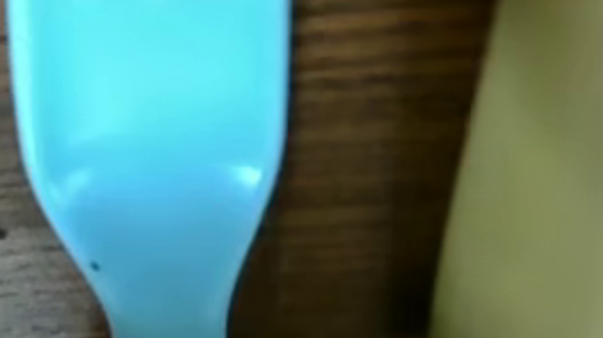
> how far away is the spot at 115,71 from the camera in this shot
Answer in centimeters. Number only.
6.6
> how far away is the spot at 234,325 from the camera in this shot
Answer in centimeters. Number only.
9.2
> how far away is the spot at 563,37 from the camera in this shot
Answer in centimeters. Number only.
6.9
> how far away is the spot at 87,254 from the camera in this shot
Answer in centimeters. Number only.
7.3
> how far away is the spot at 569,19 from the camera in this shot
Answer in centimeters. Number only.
6.8
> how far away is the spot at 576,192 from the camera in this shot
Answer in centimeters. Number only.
7.7
